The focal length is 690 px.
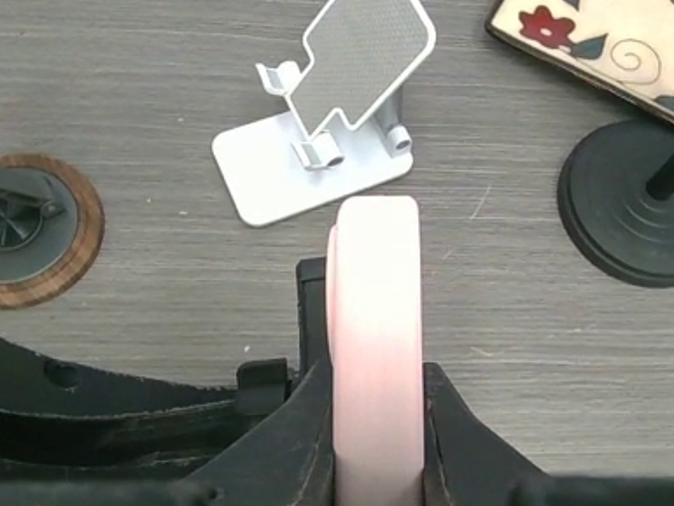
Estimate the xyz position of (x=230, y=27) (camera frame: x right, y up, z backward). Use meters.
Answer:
(-0.068, 0.146, -0.459)

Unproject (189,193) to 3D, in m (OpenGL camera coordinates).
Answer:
(-0.085, 0.034, -0.411)

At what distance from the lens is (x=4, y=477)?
0.398ft

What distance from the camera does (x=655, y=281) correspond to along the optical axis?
0.388m

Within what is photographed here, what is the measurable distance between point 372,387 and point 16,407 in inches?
3.02

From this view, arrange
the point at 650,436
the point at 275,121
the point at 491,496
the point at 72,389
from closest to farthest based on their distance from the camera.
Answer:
the point at 491,496, the point at 72,389, the point at 650,436, the point at 275,121

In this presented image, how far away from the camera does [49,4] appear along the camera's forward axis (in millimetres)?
461

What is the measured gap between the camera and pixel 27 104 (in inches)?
17.00

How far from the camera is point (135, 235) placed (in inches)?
15.72

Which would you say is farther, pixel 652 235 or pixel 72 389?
pixel 652 235

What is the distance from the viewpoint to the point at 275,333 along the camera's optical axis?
37.9cm

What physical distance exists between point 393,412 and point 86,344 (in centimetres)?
31.8

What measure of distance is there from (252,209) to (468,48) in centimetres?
18.6

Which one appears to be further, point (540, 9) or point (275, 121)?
point (540, 9)

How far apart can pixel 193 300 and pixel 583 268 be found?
227 mm

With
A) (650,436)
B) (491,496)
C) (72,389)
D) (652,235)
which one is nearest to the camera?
(491,496)

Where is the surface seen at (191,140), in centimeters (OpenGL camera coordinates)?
(-8.6, 6.7, -42.5)

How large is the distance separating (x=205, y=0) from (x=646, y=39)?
0.297m

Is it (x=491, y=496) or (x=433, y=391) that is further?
(x=433, y=391)

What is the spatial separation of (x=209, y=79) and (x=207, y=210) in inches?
3.60

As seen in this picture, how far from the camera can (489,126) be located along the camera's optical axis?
43.7 cm

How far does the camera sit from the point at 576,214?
1.304 feet

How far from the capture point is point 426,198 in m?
0.414
